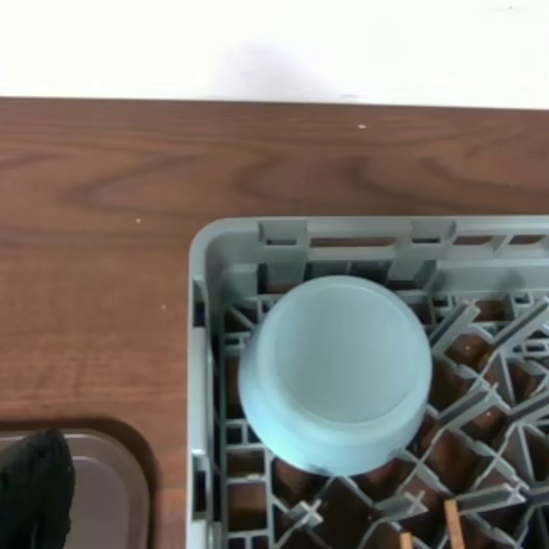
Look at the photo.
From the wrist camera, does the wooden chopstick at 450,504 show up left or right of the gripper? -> It's right for the wooden chopstick at 450,504.
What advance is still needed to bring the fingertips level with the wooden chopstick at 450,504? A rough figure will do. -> The wooden chopstick at 450,504: 7 inches.
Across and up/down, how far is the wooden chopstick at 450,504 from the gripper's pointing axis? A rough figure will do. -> You'd move 3 inches to the right and 8 inches down.
